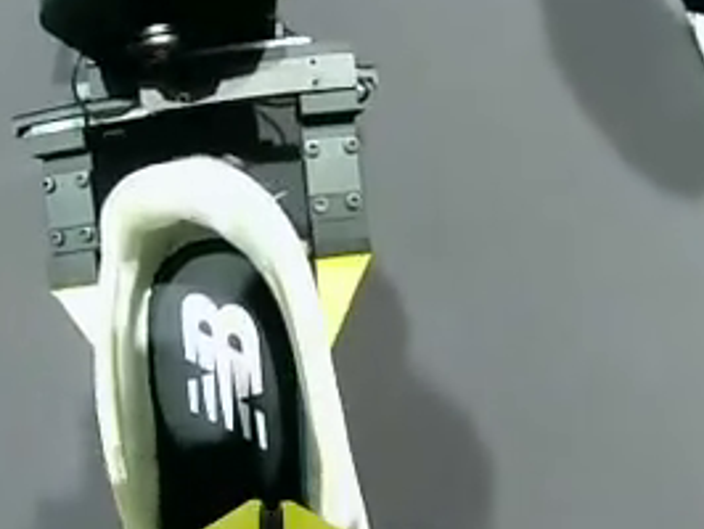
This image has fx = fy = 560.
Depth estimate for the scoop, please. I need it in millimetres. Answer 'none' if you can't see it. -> none
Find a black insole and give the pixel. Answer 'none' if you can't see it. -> (226, 387)
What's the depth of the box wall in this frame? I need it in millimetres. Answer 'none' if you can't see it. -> none
